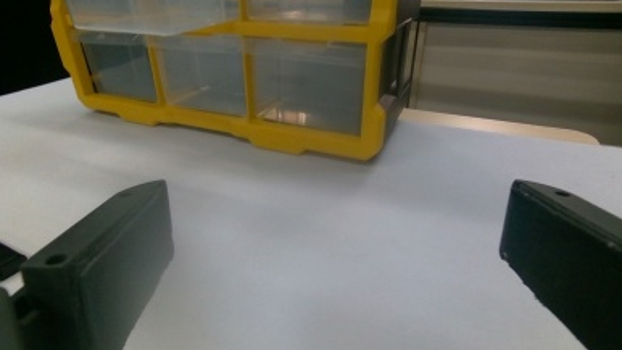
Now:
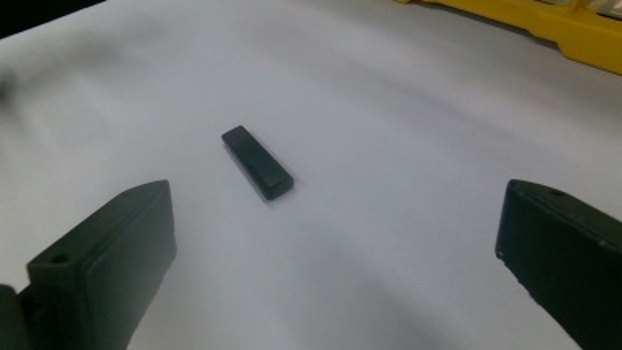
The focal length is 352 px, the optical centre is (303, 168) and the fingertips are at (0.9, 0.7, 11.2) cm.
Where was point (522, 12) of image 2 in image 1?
[224, 122]
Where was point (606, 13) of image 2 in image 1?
[267, 119]
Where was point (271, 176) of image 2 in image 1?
[1, 259]
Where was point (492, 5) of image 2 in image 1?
[206, 120]
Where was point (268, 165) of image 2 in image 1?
out of view
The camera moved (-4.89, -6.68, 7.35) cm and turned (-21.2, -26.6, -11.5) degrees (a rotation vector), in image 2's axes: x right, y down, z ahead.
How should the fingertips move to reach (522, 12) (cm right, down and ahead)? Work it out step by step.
Match in image 1: (224, 122)
Lens distortion: small
Corrected for the turn = (224, 122) rotated by (21.2, 26.6, 11.5) degrees = (420, -27)
Parallax in x = 420 − 522 = -102 px
Pixels from centre = 420 − 303 = 117 px
Depth = (focal length × move right − pixels from centre × move ahead) ÷ parallax = (352 × (-4.89) − 117 × 7.35) ÷ (-102) = (-1721.28 − 859.95) ÷ (-102) = -2581.23 ÷ (-102) = 25.3 cm
Right of the camera ≈ 15.9 cm
Down from the camera ≈ -11.4 cm
Offset = (right, down, depth) − fingertips = (15.9, -11.4, 25.3) − (0.9, 0.7, 11.2) = (15.0, -12.1, 14.1) cm
Between the fingers? no
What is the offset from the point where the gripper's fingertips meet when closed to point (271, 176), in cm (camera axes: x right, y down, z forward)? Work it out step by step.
Match in image 1: (1, 259)
Lens distortion: small
Corrected for the turn = (1, 259) rotated by (21.2, 26.6, 11.5) degrees = (218, 86)
Parallax in y = 86 − 176 = -90 px
Pixels from centre = 86 − 168 = -82 px
Depth = (focal length × move down − pixels from centre × move ahead) ÷ parallax = (352 × (-6.68) − (-82) × 7.35) ÷ (-90) = (-2351.36 − (-602.7)) ÷ (-90) = -1748.66 ÷ (-90) = 19.4 cm
Right of the camera = (x − centre x) × depth ÷ focal length = (271 − 303) × 19.4 ÷ 352 = -1.8 cm
Down from the camera = (y − centre y) × depth ÷ focal length = (176 − 168) × 19.4 ÷ 352 = 0.4 cm
Offset = (right, down, depth) − fingertips = (-1.8, 0.4, 19.4) − (0.9, 0.7, 11.2) = (-2.7, -0.3, 8.2) cm
Between the fingers? no
